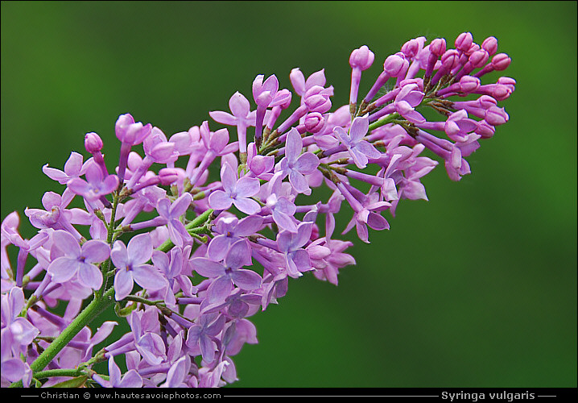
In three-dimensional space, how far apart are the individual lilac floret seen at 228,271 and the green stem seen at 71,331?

Straight line: 46 millimeters.

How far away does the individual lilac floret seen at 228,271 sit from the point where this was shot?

Maybe 243 millimeters.

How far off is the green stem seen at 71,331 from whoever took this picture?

It's roughly 245 millimeters from the lens.

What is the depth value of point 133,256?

About 232 millimeters.

